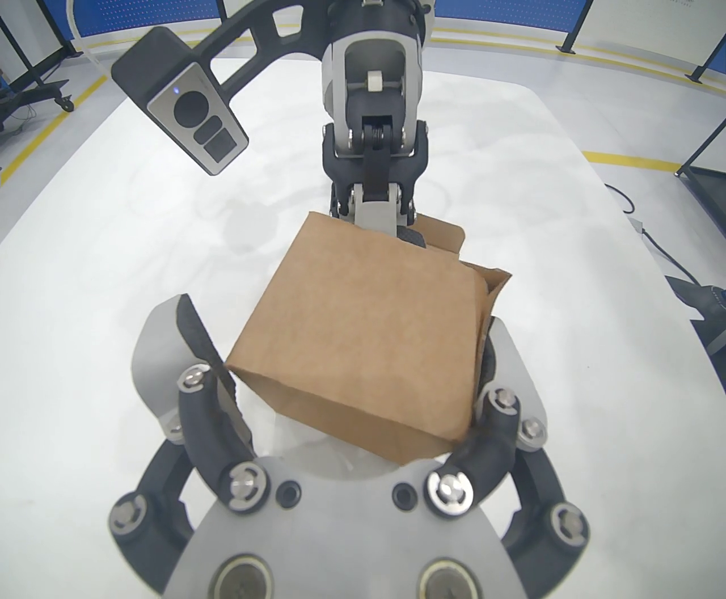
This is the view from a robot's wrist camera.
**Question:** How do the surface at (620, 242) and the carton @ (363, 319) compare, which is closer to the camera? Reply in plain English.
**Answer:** The nearer to the camera, of the surface at (620, 242) and the carton @ (363, 319), is the carton @ (363, 319).

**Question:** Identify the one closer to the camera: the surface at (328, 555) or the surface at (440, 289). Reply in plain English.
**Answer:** From the camera's viewpoint, the closer of the surface at (328, 555) and the surface at (440, 289) is the surface at (328, 555).

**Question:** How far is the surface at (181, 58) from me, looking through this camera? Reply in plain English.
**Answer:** The camera sees the surface at (181, 58) at a depth of 10.6 cm.

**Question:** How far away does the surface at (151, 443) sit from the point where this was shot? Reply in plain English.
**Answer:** The surface at (151, 443) is at a depth of 14.3 cm.

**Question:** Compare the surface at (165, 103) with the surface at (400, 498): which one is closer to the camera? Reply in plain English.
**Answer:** Of the surface at (165, 103) and the surface at (400, 498), the shallower in depth is the surface at (400, 498).

